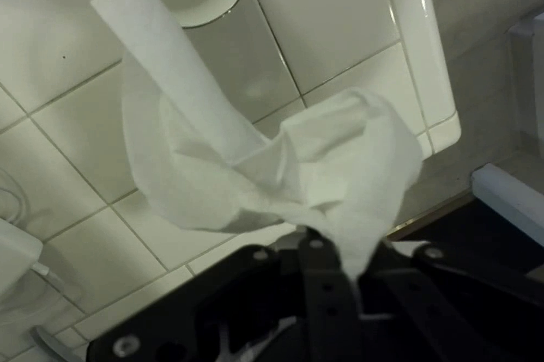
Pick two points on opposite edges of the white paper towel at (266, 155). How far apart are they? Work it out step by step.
Real size ≈ 12.1 cm
Edges: (123, 86), (394, 217)
Size in the image = √((394 - 123)² + (217 - 86)²) = 301 px
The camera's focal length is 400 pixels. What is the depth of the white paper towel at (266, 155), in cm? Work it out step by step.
Depth = focal length · real size / size in the image = 400 · 12.1 / 301 = 16.1 cm
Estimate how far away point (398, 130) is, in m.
0.154
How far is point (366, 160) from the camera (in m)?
0.149
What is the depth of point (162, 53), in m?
0.154
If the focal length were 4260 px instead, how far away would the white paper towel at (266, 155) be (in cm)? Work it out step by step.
Depth = focal length · real size / size in the image = 4260 · 12.1 / 301 = 171.2 cm
